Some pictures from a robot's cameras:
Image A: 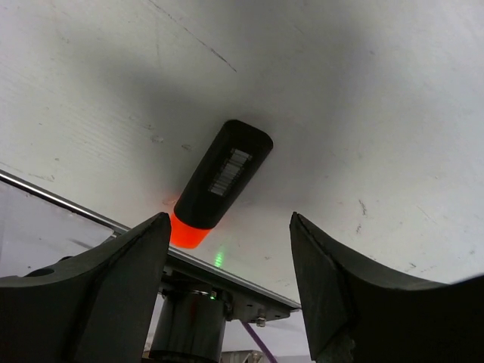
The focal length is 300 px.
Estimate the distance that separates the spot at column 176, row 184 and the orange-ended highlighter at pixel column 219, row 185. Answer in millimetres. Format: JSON {"estimate_mm": 38}
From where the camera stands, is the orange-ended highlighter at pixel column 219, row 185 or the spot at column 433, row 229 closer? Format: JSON {"estimate": "orange-ended highlighter at pixel column 219, row 185"}
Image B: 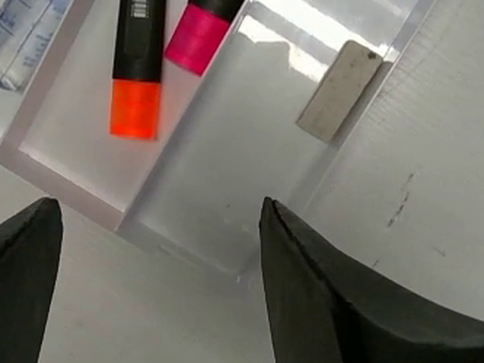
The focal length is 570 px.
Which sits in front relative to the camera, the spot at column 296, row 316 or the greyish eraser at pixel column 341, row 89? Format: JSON {"estimate": "spot at column 296, row 316"}
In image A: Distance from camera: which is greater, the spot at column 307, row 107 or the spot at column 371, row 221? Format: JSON {"estimate": "spot at column 371, row 221"}
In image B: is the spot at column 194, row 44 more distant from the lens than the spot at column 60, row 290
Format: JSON {"estimate": false}
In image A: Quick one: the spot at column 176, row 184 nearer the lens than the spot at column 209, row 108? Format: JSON {"estimate": false}
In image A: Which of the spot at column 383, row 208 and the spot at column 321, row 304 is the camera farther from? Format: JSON {"estimate": "spot at column 383, row 208"}
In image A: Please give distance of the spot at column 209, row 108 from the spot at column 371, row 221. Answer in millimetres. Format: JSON {"estimate_mm": 116}
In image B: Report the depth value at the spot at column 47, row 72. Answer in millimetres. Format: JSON {"estimate_mm": 317}
